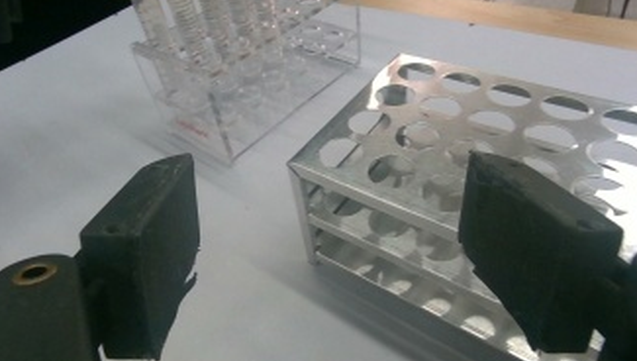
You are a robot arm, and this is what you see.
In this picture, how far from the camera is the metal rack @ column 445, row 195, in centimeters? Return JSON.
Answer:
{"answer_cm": 15.7}
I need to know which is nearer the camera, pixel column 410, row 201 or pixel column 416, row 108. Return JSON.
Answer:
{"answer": "pixel column 410, row 201"}
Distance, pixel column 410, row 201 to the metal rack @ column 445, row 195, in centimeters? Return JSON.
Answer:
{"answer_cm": 1.3}
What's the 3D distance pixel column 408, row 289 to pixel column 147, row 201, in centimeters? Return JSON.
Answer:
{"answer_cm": 14.6}
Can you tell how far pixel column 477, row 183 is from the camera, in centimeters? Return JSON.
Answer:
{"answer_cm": 9.9}
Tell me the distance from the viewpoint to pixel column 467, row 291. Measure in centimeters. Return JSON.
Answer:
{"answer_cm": 16.2}
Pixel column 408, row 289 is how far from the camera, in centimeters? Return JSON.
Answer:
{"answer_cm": 19.6}
